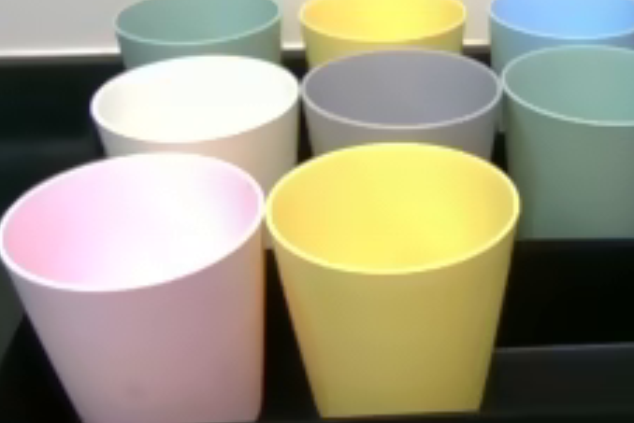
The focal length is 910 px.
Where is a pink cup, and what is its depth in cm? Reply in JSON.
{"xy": [130, 239], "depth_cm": 29.5}
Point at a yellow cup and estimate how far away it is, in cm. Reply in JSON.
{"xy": [391, 214], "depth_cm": 31.0}
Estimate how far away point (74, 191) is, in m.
0.280
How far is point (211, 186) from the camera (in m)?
0.291
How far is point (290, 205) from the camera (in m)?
0.284
